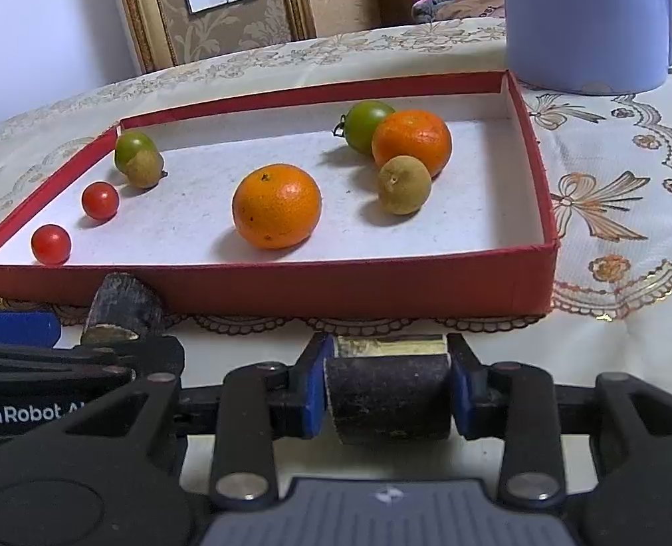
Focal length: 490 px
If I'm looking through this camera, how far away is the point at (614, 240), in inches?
7.7 in

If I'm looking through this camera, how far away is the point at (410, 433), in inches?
4.9 in

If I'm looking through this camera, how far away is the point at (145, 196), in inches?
12.8 in

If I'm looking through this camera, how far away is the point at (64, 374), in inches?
4.8 in

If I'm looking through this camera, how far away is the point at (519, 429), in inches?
2.8 in

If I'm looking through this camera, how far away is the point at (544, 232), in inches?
6.9 in

